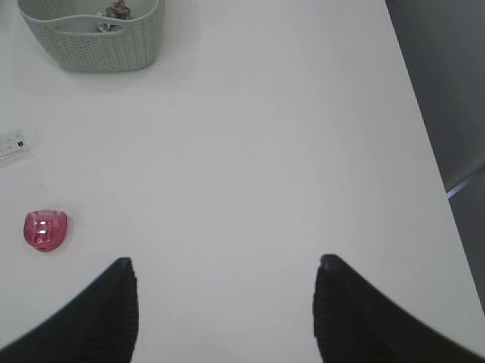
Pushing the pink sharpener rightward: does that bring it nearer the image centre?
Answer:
Yes.
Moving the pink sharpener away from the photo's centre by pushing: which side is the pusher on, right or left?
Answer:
Right.
